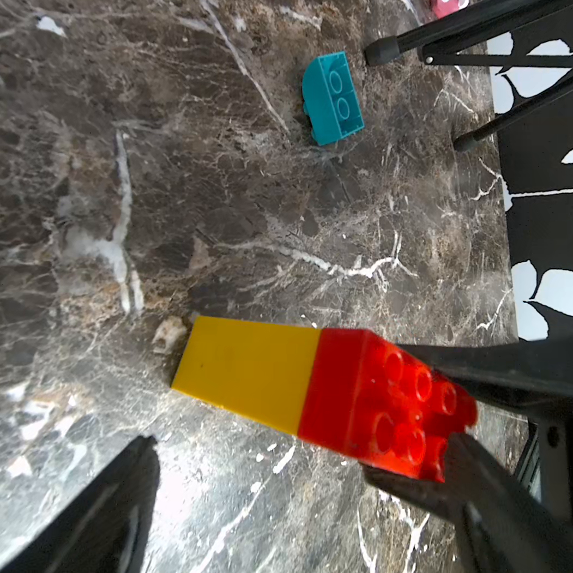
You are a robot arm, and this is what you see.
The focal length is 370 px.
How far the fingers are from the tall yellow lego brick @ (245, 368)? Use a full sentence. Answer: Distance from the claw tips to the tall yellow lego brick @ (245, 368) is estimated at 4.4 centimeters.
